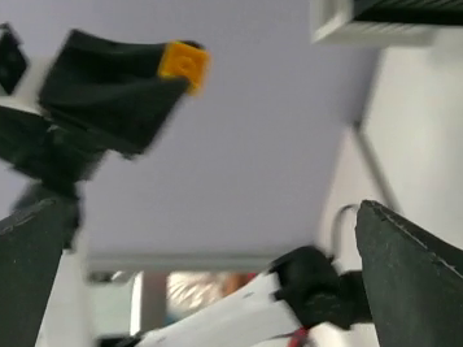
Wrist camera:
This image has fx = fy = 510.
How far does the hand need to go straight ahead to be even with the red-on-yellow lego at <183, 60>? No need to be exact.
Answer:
Along where the gripper points, the separation between its tips and the red-on-yellow lego at <183, 60> is 9 in.
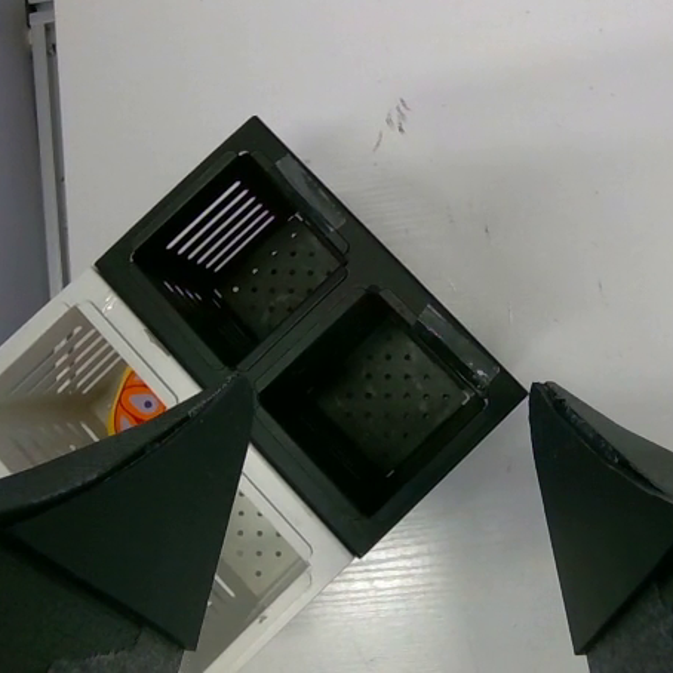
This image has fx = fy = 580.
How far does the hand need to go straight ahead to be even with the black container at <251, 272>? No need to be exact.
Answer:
Along where the gripper points, the separation between its tips and the black container at <251, 272> is 7 in.
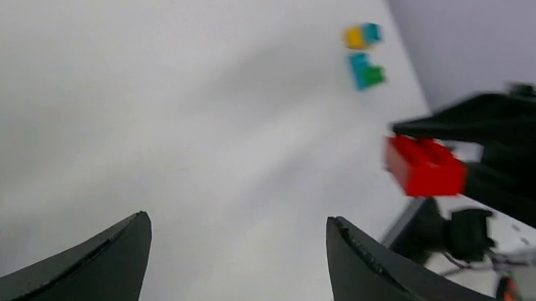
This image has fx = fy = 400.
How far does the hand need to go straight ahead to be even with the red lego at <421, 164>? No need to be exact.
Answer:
Along where the gripper points, the separation between its tips and the red lego at <421, 164> is 3 in.
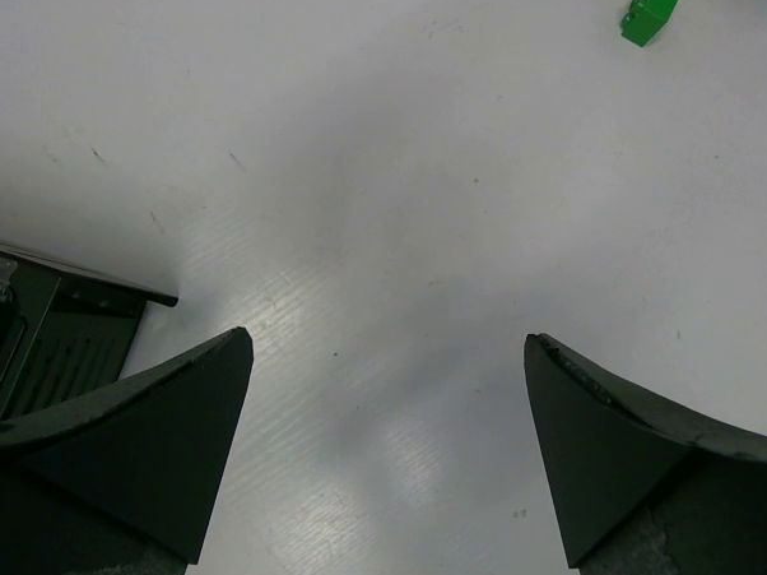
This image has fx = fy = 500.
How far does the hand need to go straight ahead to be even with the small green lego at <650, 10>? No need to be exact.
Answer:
Along where the gripper points, the separation between its tips and the small green lego at <650, 10> is 11 in.
